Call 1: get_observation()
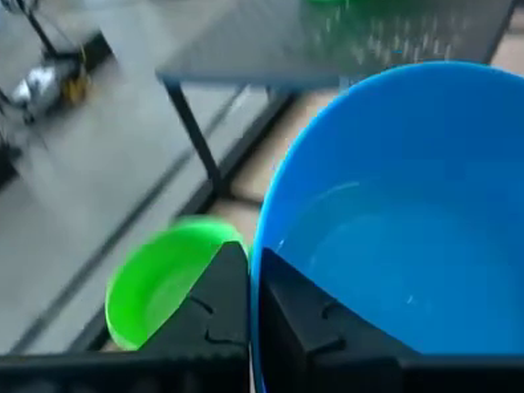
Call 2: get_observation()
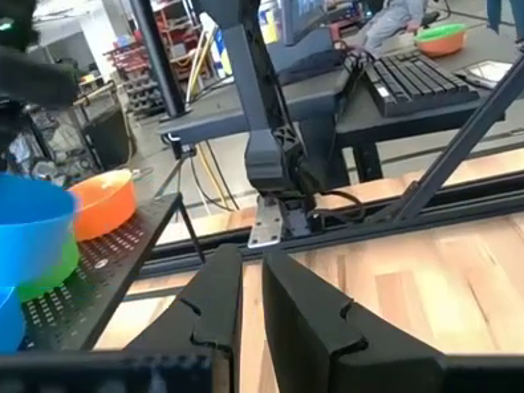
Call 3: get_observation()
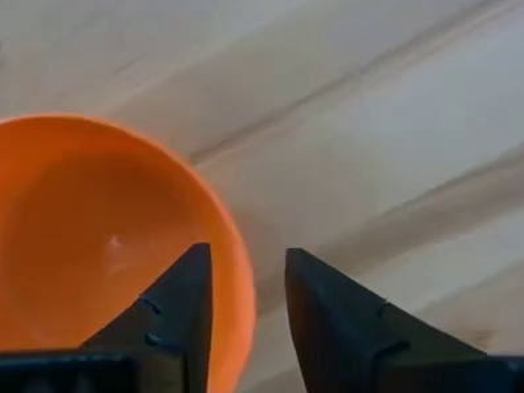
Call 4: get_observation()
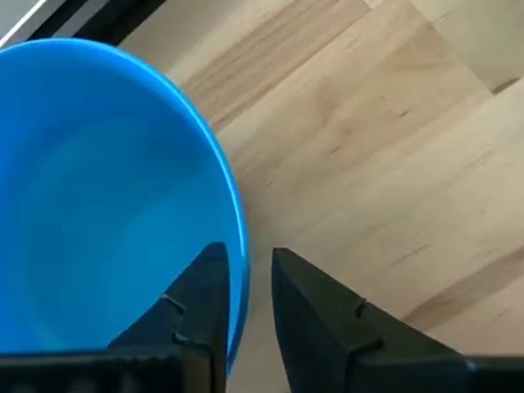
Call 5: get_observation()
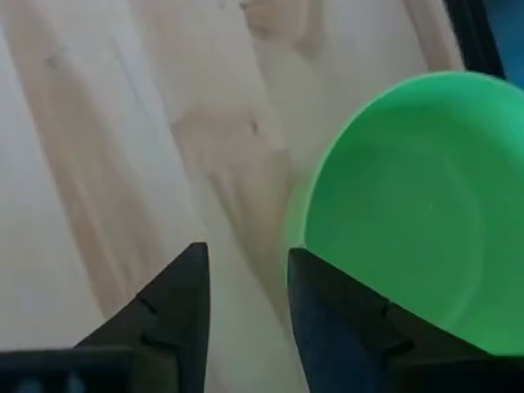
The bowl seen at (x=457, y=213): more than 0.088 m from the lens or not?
yes
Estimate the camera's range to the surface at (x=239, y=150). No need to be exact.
roughly 0.2 m
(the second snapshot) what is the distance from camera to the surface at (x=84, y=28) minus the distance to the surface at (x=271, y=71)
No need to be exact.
roughly 3.7 m
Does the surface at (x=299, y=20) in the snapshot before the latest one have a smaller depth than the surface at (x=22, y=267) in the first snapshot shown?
yes
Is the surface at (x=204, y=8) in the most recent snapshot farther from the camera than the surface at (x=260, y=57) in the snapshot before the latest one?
yes
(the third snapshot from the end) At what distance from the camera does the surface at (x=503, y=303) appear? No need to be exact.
roughly 0.2 m
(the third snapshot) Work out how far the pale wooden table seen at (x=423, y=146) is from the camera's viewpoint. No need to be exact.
roughly 0.2 m
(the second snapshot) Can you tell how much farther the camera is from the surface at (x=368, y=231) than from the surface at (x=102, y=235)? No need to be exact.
roughly 0.1 m
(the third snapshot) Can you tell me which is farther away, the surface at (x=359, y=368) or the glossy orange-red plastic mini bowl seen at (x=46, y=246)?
the glossy orange-red plastic mini bowl seen at (x=46, y=246)
